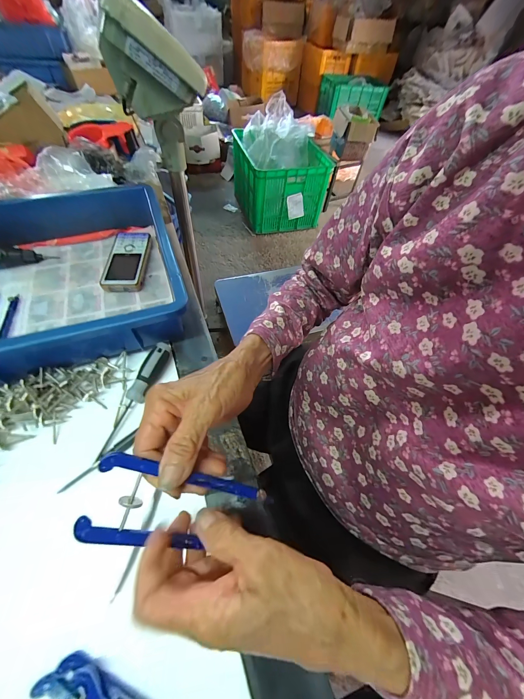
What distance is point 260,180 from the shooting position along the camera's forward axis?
142.6 cm

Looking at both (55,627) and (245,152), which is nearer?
(55,627)

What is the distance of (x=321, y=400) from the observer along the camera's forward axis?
28.6 centimetres

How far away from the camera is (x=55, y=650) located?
0.214 m

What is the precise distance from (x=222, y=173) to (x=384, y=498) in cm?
276.4

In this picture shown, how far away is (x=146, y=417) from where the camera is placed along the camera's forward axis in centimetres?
18.9

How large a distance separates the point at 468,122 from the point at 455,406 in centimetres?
17.1

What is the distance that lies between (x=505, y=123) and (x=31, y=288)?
1.779 ft

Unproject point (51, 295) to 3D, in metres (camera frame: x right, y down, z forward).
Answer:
(-0.314, -0.081, 0.384)

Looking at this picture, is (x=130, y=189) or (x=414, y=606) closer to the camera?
(x=414, y=606)

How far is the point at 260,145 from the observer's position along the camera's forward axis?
175.8 centimetres

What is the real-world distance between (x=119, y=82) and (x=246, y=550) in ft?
2.364

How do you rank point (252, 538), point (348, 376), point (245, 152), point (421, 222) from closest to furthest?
point (252, 538), point (421, 222), point (348, 376), point (245, 152)

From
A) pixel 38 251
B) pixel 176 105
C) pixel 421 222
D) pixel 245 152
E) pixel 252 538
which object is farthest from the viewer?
pixel 245 152

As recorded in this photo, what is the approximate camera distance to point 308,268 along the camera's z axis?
31.2cm

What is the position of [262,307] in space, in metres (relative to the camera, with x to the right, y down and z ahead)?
(0.002, -0.191, 1.165)

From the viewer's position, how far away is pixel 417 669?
12.6cm

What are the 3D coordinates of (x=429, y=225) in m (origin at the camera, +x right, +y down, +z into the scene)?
(0.119, -0.088, 0.183)

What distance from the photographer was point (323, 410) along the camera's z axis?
0.287 m

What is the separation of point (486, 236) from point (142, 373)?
0.323 metres

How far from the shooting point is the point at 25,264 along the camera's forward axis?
1.330ft

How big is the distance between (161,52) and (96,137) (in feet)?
1.108

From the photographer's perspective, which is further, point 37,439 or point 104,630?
point 37,439
